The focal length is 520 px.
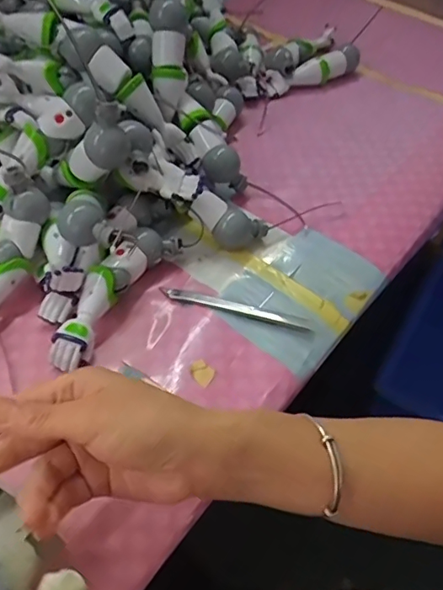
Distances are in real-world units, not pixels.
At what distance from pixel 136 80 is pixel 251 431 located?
346mm

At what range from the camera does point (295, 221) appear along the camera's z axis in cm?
52.1

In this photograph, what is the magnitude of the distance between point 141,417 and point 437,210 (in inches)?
16.70

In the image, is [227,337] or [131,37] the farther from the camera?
[131,37]

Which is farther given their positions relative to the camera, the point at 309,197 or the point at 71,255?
the point at 309,197

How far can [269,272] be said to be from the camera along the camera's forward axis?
0.477m

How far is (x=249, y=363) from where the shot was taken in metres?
0.423

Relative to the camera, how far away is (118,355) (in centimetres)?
42.8

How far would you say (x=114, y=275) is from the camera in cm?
43.2

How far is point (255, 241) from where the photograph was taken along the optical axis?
1.626ft

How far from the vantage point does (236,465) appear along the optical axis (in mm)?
282

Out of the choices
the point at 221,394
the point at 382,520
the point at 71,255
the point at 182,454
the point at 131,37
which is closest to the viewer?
the point at 182,454

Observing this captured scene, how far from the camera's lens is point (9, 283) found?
1.422 ft

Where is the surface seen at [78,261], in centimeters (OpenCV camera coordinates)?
(-12.2, -2.9, 45.6)

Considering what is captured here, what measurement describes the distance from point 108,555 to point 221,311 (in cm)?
20.4

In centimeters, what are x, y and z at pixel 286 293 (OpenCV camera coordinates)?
(5.8, -0.1, 46.6)

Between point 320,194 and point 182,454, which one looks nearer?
point 182,454

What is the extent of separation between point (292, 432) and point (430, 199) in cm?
36.2

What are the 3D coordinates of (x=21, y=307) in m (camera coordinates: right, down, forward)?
(-0.169, 0.011, 0.451)

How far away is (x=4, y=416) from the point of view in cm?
27.3

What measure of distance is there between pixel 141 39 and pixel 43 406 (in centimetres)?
39.0

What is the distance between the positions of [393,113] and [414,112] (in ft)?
0.089

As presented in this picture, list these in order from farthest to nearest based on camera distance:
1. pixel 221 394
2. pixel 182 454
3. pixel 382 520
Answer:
pixel 221 394 > pixel 382 520 > pixel 182 454
